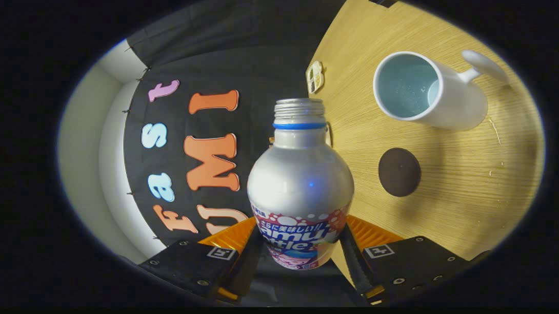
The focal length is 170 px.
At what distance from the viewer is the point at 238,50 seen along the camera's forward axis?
1.901 ft

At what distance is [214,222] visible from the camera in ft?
2.236

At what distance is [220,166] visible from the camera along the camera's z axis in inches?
25.38

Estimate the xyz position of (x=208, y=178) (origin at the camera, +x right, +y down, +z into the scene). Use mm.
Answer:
(-296, 101, 650)

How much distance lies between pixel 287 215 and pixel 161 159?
2.524ft

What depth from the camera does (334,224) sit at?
8.9 centimetres

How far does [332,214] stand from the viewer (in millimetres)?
83

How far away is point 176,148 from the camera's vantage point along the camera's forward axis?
2.060ft

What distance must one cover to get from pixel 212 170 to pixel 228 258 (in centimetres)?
62.9

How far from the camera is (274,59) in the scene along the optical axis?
0.591 metres

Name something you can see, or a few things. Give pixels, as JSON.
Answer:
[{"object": "table", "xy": [456, 207]}]

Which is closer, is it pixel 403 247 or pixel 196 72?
pixel 403 247

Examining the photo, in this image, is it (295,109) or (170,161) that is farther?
(170,161)

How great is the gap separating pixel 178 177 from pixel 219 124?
327mm

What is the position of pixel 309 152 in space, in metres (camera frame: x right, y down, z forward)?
(0.015, -0.003, 0.085)

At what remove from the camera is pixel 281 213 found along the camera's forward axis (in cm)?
8.2

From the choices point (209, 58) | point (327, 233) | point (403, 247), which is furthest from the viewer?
point (209, 58)
